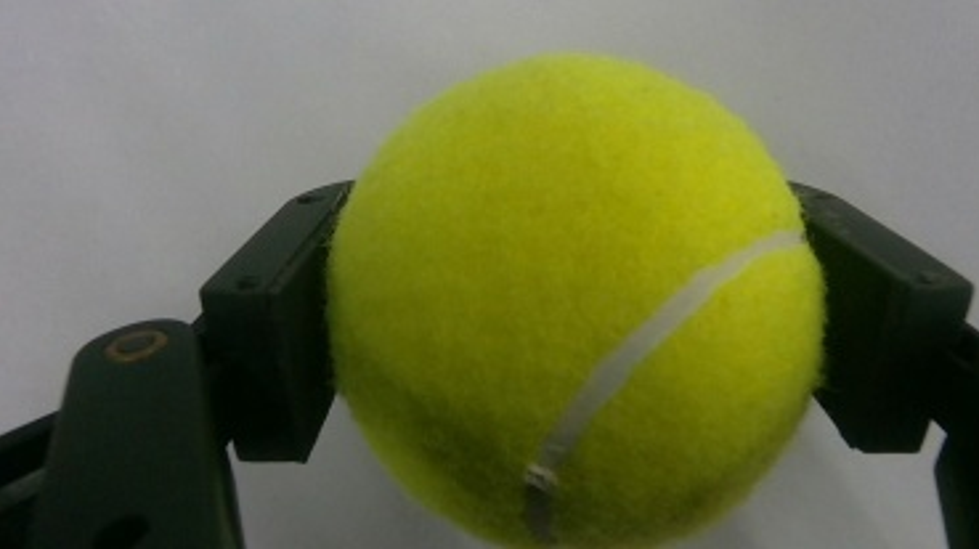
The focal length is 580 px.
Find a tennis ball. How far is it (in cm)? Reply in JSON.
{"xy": [574, 308], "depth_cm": 6.3}
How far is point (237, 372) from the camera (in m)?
0.074
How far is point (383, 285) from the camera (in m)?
0.071
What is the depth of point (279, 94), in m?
0.122
